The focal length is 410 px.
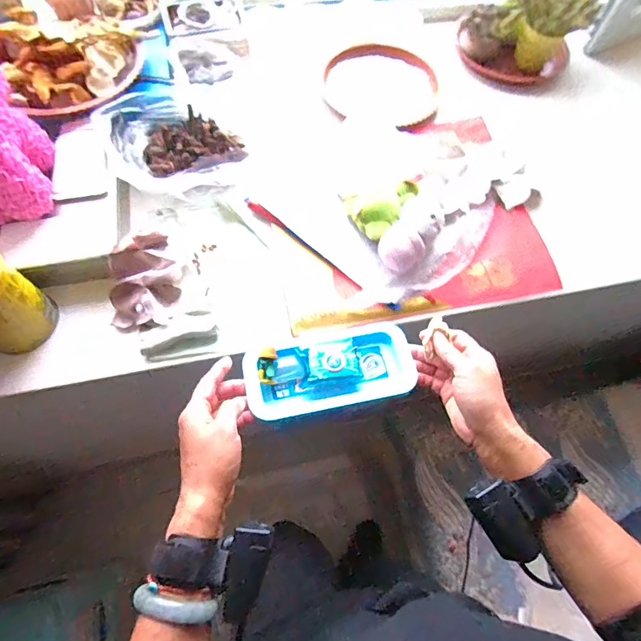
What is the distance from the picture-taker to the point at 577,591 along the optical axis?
0.347 metres

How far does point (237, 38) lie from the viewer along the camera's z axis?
31.24 inches

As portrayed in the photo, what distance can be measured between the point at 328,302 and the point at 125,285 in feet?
0.978

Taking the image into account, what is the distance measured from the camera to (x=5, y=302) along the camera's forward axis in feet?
1.684

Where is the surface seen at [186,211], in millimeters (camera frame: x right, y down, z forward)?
(-226, -183, 695)

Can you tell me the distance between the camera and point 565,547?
0.348 metres

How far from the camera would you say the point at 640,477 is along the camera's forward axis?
0.959 metres

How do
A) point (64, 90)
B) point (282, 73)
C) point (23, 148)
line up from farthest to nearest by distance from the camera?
point (282, 73) → point (64, 90) → point (23, 148)

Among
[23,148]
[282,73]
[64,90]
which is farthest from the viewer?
[282,73]

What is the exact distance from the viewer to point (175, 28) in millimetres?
753

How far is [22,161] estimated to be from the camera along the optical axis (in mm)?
549

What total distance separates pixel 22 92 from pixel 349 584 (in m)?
1.312

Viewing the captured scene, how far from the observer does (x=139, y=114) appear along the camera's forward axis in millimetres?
688

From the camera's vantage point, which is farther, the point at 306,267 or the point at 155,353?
the point at 306,267

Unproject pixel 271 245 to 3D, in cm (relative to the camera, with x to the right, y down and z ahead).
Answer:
(-8.0, -12.2, 67.5)

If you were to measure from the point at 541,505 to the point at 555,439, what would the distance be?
78.7 centimetres

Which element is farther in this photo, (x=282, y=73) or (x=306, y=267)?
(x=282, y=73)

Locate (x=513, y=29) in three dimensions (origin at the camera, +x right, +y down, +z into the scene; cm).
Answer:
(39.7, -59.8, 84.9)

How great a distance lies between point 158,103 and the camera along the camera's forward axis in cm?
69.9

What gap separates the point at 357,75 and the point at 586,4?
17.45 inches

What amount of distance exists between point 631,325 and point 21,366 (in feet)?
4.661

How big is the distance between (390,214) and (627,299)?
35.93 inches

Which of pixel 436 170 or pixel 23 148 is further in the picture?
pixel 436 170
